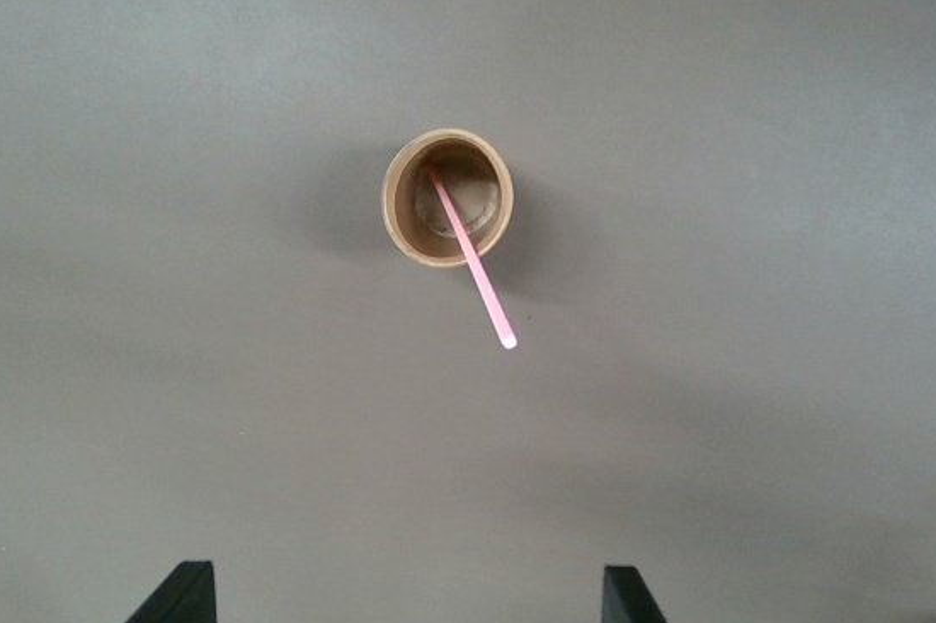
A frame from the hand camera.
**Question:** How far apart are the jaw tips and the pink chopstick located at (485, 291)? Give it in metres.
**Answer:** 0.241 m.

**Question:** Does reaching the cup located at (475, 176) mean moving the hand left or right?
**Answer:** The answer is right.

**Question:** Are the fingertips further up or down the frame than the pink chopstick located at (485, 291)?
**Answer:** The fingertips are further down in the frame.

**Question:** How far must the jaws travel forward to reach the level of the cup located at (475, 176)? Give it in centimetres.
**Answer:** 35.8 cm more.

